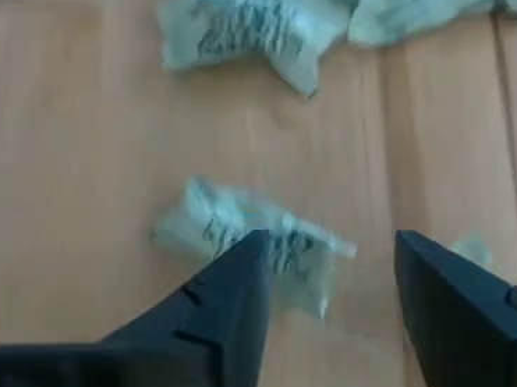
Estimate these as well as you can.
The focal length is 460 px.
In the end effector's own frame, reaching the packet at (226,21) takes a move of 3 centimeters to the left, 5 centimeters up and 4 centimeters forward.
